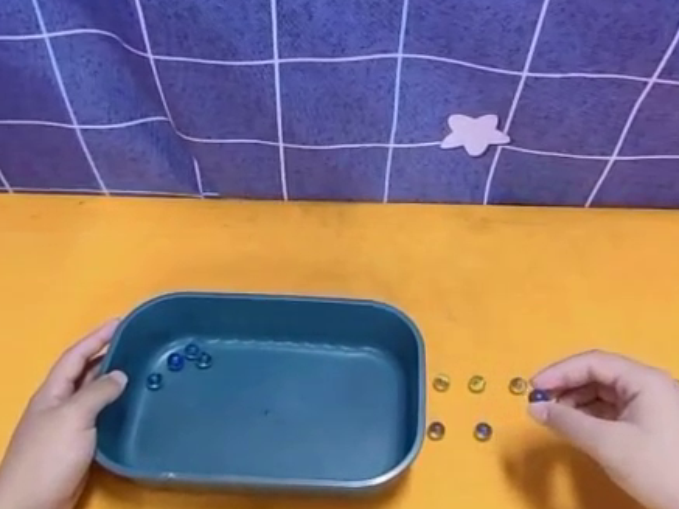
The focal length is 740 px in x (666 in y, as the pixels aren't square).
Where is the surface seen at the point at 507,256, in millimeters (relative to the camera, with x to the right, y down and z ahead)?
(163, 1, 720)

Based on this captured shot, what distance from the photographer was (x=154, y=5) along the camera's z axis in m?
0.545

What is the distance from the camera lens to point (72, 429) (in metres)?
0.522

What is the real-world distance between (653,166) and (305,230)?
0.344 meters

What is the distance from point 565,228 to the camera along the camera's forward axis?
0.744 m

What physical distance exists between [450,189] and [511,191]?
0.061m

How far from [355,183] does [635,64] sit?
0.951 feet

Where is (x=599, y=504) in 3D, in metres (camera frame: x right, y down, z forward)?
(0.189, 0.198, 0.566)

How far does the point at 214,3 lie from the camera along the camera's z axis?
1.785ft

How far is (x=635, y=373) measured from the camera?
1.543 ft

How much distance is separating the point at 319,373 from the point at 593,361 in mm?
235

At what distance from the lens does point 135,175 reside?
74.9 centimetres

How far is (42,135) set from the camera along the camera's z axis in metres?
0.715

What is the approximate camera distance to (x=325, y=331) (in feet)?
2.105

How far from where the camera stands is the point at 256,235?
2.451ft

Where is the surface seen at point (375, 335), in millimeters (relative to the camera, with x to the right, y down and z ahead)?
(31, 74, 638)

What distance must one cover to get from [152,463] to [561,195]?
0.466m
